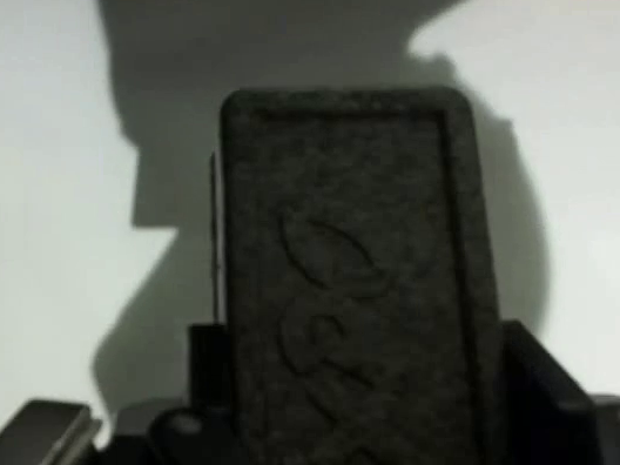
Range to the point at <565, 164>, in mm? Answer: I'd estimate 407 mm.
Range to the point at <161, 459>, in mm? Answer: I'd estimate 113 mm.
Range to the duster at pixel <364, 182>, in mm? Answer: I'd estimate 168 mm.
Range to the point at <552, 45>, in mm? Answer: I'd estimate 459 mm.
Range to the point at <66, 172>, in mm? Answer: I'd estimate 388 mm.
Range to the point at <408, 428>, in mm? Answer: I'd estimate 149 mm.
